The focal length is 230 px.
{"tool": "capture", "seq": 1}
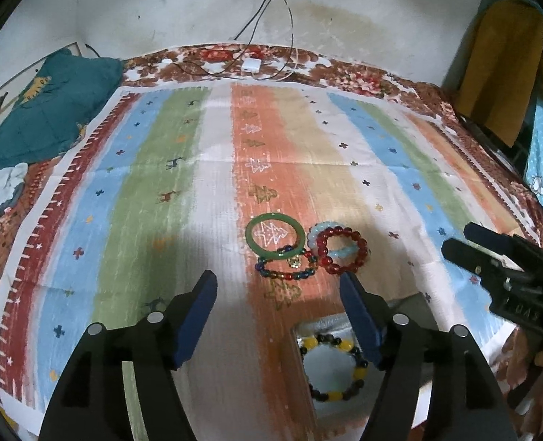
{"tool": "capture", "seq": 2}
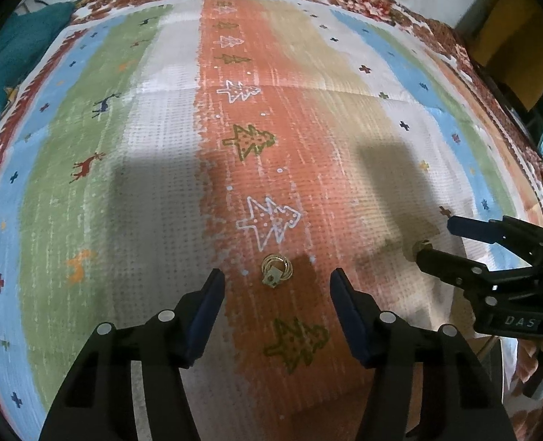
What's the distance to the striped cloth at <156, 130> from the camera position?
16.0 cm.
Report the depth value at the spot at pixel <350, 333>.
8.0 cm.
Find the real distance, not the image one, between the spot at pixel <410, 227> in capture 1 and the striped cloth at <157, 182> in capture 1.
41.8 cm.
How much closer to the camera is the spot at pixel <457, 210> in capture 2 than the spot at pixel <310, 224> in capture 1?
11.5 cm.
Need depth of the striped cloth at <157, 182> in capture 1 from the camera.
31.8 cm.
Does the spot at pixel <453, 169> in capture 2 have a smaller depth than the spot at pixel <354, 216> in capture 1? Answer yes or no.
Yes.
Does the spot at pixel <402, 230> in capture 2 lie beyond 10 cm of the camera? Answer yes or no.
Yes.
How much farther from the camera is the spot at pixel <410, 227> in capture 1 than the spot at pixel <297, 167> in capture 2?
15.7 cm.
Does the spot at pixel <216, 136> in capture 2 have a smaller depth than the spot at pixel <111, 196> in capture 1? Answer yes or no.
Yes.
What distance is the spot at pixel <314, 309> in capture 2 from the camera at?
13.5 cm.
